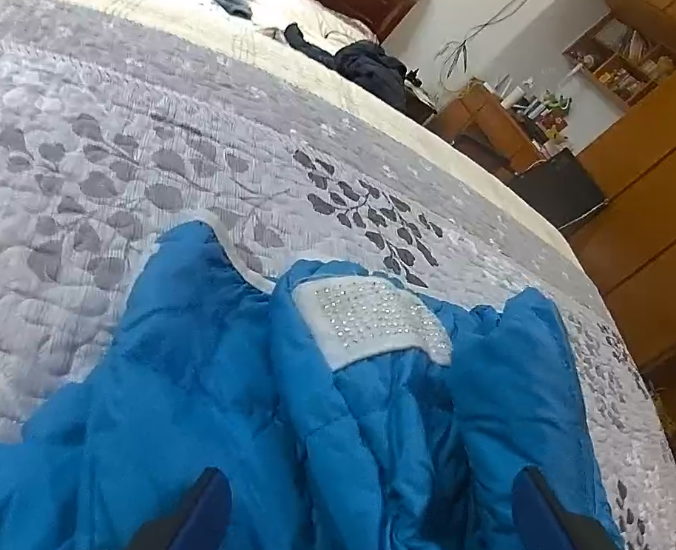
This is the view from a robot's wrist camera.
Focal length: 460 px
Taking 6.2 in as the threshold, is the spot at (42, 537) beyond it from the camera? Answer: no
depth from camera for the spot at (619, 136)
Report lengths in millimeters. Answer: 1860 mm
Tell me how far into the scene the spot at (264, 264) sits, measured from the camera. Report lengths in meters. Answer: 0.298 m
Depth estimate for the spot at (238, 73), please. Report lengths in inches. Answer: 18.4 in
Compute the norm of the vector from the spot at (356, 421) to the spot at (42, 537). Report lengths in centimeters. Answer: 10.4 cm
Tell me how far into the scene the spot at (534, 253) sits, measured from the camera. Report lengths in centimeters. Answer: 68.1 cm
